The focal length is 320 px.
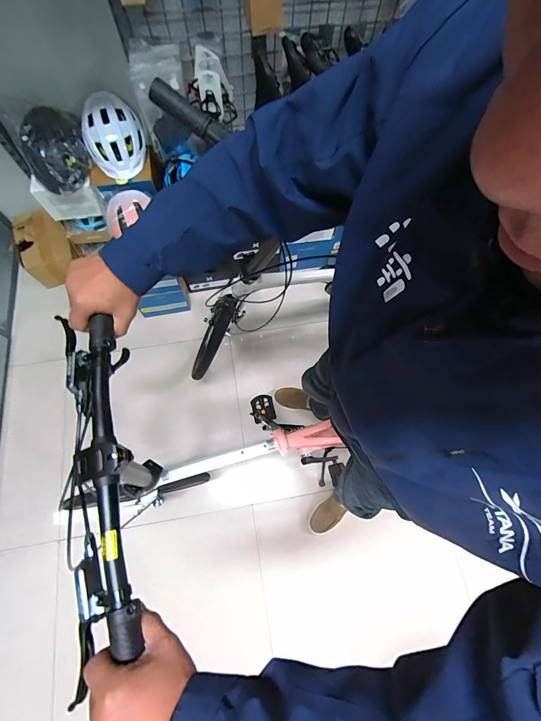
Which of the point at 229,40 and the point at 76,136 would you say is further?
the point at 76,136

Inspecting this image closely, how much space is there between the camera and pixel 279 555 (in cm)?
121.1

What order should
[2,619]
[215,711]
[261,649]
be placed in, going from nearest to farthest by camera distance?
[215,711] < [261,649] < [2,619]

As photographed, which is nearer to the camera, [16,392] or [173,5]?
[173,5]

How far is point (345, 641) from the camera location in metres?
1.073

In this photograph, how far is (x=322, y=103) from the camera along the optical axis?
0.995ft

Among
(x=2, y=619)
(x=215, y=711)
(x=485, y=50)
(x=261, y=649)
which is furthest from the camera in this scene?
(x=2, y=619)

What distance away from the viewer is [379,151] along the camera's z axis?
245 mm

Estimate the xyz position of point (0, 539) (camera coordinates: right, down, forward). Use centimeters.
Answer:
(-103.9, 69.0, 121.9)

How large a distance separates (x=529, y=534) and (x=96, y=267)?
533 mm

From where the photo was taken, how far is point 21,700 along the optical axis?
1.098 m

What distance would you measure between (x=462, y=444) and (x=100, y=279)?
18.06 inches

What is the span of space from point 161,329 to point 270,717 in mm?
1448

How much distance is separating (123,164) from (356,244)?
1.224 meters

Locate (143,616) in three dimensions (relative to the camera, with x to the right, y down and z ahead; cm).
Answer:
(-14.2, 28.7, 35.5)

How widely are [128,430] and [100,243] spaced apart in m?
0.888

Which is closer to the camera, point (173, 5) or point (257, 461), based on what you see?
point (173, 5)

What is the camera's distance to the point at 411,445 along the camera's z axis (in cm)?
27.0

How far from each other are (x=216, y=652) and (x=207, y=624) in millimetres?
85

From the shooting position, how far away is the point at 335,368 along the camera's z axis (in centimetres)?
36.1

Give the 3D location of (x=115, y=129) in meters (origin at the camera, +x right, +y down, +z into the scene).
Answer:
(-0.545, -0.813, 1.112)

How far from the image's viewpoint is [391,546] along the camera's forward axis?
1267mm

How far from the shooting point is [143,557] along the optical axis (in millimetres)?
1181
